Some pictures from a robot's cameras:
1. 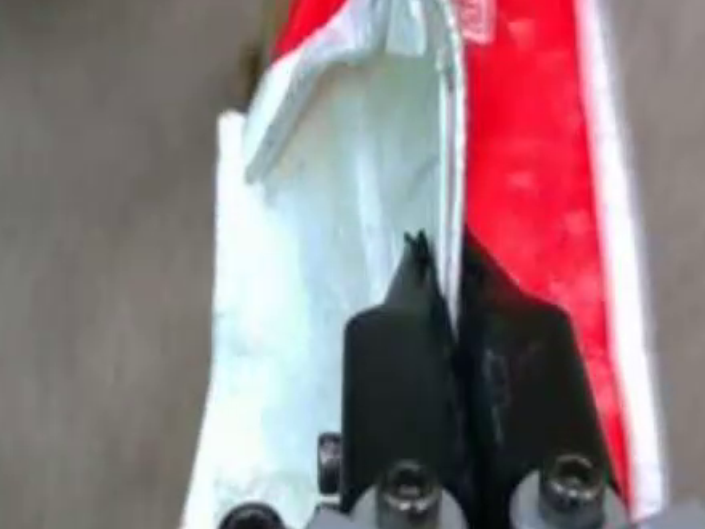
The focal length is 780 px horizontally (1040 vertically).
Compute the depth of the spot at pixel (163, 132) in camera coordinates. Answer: About 400 millimetres.
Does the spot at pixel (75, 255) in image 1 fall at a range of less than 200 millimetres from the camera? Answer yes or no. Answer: no
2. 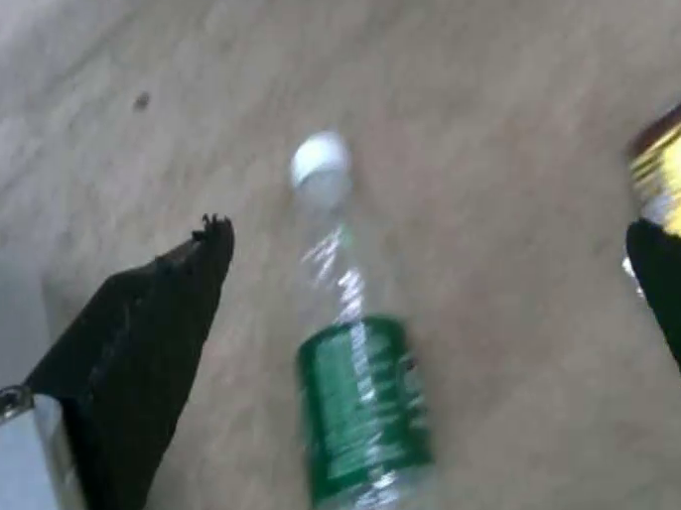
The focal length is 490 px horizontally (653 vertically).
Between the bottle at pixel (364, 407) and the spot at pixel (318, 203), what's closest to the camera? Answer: The bottle at pixel (364, 407).
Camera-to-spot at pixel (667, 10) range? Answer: Looks like 270 millimetres.
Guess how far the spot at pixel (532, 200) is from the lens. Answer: About 270 millimetres from the camera.
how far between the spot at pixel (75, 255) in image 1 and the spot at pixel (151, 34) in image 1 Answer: 105 millimetres
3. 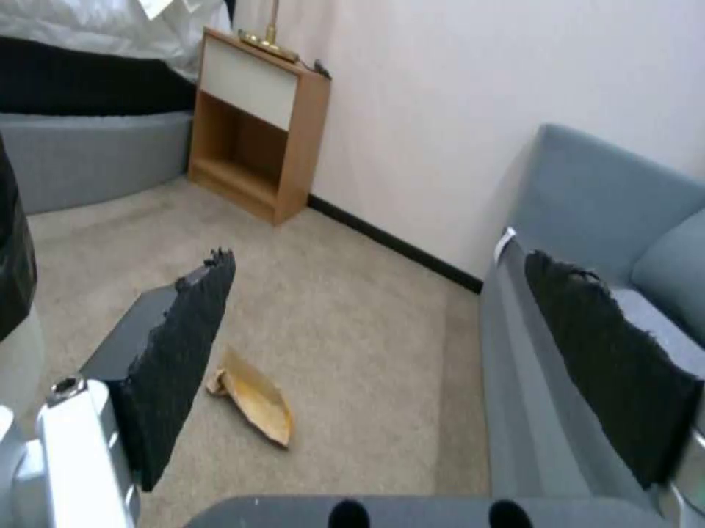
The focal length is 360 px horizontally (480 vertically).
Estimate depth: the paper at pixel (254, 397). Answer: About 659 millimetres from the camera.
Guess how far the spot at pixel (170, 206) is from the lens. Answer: Maybe 1191 millimetres.
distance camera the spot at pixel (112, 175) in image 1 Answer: Roughly 389 millimetres from the viewpoint.
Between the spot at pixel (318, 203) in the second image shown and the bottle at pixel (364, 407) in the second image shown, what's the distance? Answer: 112 millimetres or so.
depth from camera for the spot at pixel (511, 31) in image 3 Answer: Somewhere near 1299 millimetres.
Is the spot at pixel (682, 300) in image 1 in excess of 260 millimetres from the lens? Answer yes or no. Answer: yes
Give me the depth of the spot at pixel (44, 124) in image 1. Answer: 399 millimetres, roughly.
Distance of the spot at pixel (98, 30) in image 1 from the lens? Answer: 422 millimetres from the camera.
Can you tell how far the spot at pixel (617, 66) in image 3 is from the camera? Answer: Its depth is about 1233 millimetres.
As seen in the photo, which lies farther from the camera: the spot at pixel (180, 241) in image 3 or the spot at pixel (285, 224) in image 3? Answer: The spot at pixel (285, 224) in image 3 is further away.
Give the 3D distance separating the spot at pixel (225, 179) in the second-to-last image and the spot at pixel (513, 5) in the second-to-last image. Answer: Close to 211 millimetres.
